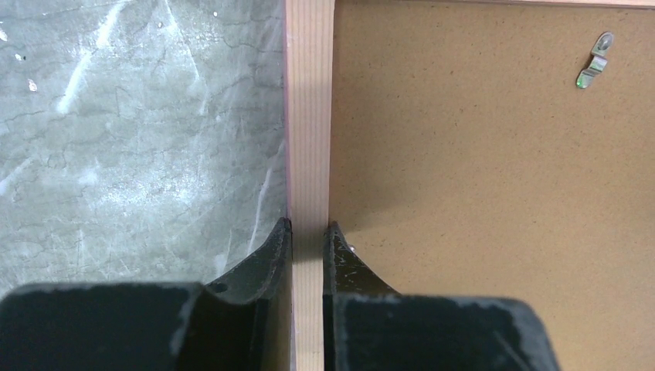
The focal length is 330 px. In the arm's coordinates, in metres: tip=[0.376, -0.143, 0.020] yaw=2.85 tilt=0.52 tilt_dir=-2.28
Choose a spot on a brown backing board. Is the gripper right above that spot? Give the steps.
Brown backing board: pixel (492, 179)
Going straight down, the gripper lands at: (310, 218)
Offset right in the picture ≈ 0.090 m
Offset up in the picture ≈ 0.014 m
Picture right, in the arm's axes = (cos(yaw), sin(yaw)) = (cos(2.85), sin(2.85)) = (-0.958, 0.287)
Picture up, in the arm's axes = (-sin(yaw), cos(yaw)) = (-0.287, -0.958)
Move = offset right × picture right + offset up × picture up = 0.090 × (-0.958, 0.287) + 0.014 × (-0.287, -0.958) = (-0.090, 0.012) m
New position = tip + move = (0.376, -0.143) + (-0.090, 0.012) = (0.286, -0.131) m
Length of the move = √((-0.090)² + 0.012²) = 0.091 m
Lined up (within 0.02 m)? 0.091 ≥ 0.02, so no
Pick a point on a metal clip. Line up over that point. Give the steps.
Metal clip: pixel (590, 73)
Going straight down, the gripper lands at: (310, 218)
Offset right in the picture ≈ 0.122 m
Offset up in the picture ≈ 0.065 m
Picture right, in the arm's axes = (cos(yaw), sin(yaw)) = (cos(2.85), sin(2.85)) = (-0.958, 0.287)
Picture up, in the arm's axes = (-sin(yaw), cos(yaw)) = (-0.287, -0.958)
Move = offset right × picture right + offset up × picture up = 0.122 × (-0.958, 0.287) + 0.065 × (-0.287, -0.958) = (-0.136, -0.027) m
New position = tip + move = (0.376, -0.143) + (-0.136, -0.027) = (0.240, -0.170) m
Length of the move = √((-0.136)² + (-0.027)²) = 0.139 m
Already lined up (within 0.02 m)? 0.139 ≥ 0.02, so no
